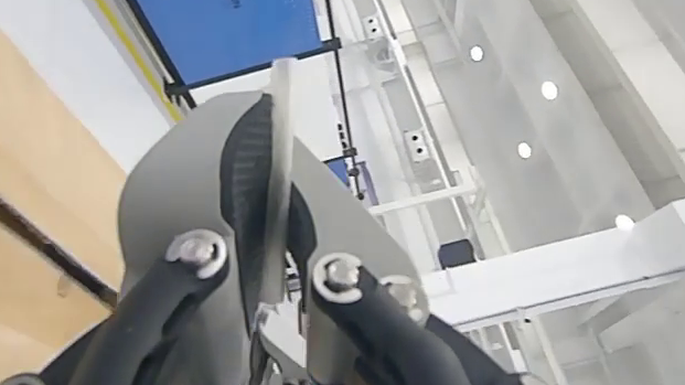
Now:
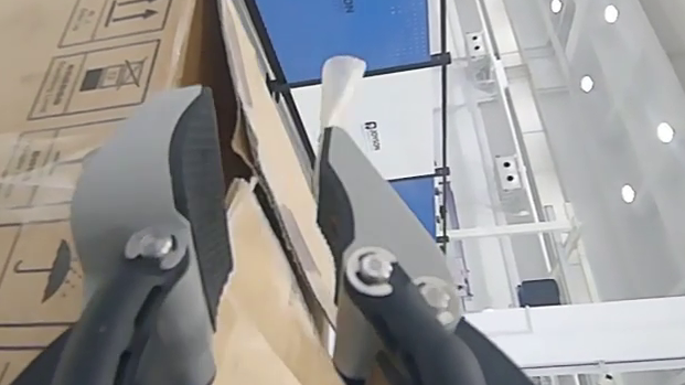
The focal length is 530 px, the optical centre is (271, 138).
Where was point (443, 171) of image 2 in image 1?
[351, 151]
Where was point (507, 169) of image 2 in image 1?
[416, 142]
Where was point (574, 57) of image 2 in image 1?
[462, 30]
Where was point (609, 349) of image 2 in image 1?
[524, 295]
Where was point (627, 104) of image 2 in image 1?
[513, 68]
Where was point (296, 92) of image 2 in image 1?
[195, 92]
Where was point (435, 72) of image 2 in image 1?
[328, 57]
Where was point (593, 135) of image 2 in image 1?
[486, 100]
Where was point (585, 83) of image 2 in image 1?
[475, 53]
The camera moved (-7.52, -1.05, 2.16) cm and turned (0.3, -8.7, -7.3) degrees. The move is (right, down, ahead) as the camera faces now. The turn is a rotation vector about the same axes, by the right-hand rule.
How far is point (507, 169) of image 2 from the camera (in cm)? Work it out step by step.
In image 1: (416, 142)
Lens distortion: small
Corrected for the turn = (416, 142) rotated by (-0.3, 8.7, 7.3) degrees = (505, 170)
Shift in x = 505 − 507 = -2 px, too small to triangulate
Depth by eye ≈ 680.3 cm
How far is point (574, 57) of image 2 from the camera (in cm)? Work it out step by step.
In image 1: (462, 30)
Lens distortion: small
Corrected for the turn = (462, 30) rotated by (-0.3, 8.7, 7.3) degrees = (572, 57)
Shift in x = 572 − 574 = -2 px, too small to triangulate
Depth by eye ≈ 717.0 cm
